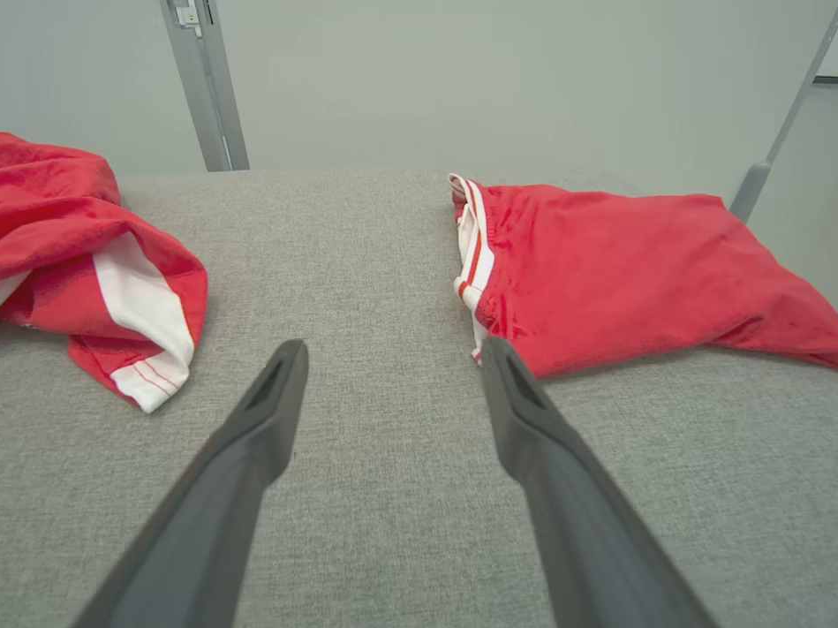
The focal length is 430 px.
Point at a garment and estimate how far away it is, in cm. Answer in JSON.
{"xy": [608, 279], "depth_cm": 23.4}
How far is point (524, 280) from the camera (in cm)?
24.4
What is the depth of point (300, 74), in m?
0.592
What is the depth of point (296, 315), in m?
0.245
